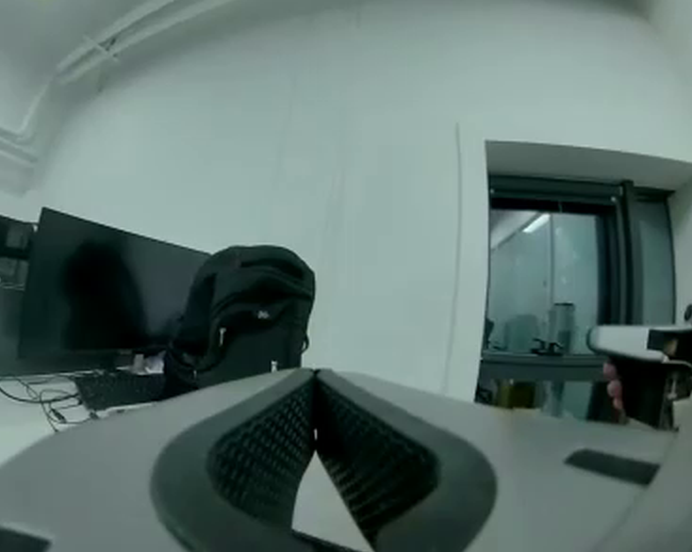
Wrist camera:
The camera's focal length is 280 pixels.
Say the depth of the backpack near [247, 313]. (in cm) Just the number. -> 58.1
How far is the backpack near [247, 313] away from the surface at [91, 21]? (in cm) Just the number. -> 330.7
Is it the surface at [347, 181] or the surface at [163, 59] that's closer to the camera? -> surface at [347, 181]
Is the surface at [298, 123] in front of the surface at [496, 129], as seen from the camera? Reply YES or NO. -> NO
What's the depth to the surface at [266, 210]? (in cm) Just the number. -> 118.9
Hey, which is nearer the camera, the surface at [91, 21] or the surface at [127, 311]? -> surface at [127, 311]
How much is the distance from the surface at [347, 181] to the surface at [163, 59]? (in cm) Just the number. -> 208.8
